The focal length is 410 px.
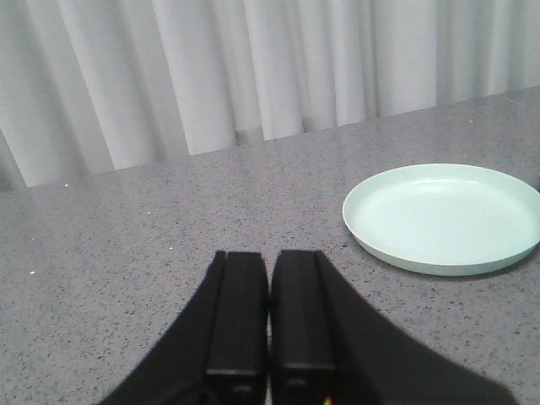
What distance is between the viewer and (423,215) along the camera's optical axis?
1.398 ft

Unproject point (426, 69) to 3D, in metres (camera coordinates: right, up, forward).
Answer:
(0.258, 0.189, 0.690)

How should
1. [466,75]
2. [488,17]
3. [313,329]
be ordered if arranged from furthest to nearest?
[466,75] > [488,17] > [313,329]

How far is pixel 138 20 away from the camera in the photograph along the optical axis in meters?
0.65

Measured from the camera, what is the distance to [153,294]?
39.4 centimetres

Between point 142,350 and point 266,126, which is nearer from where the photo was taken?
point 142,350

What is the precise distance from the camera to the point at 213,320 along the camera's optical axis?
83 mm

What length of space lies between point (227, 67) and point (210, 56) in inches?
1.51

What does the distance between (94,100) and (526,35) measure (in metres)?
0.72

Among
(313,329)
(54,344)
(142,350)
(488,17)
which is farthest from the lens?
(488,17)

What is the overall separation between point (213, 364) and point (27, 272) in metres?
0.48

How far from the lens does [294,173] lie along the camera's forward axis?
0.58m

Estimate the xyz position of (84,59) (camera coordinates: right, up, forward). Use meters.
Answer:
(-0.282, 0.189, 0.634)

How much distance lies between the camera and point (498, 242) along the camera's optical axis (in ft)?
1.21

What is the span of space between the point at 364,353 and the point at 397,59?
2.267 ft

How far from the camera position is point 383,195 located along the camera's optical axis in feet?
1.55

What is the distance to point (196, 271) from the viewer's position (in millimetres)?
414

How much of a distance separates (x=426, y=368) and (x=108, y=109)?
0.69 metres

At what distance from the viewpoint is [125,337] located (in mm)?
348

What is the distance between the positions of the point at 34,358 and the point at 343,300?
35.5cm

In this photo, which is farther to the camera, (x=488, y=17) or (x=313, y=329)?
(x=488, y=17)

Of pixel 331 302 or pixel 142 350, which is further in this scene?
pixel 142 350

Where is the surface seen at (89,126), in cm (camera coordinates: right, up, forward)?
(-30.6, 9.8, 70.5)
